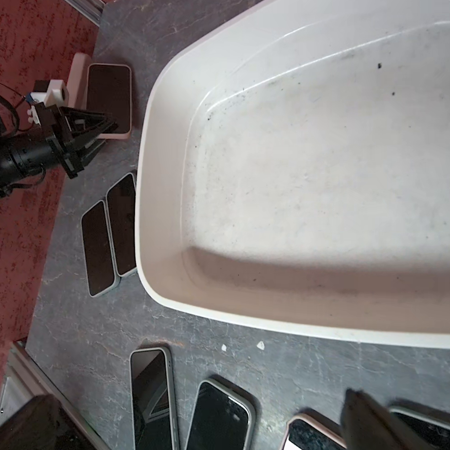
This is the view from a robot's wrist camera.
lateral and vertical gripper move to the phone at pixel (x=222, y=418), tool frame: 31 millimetres right / 236 millimetres down
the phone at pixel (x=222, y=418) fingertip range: 291 millimetres
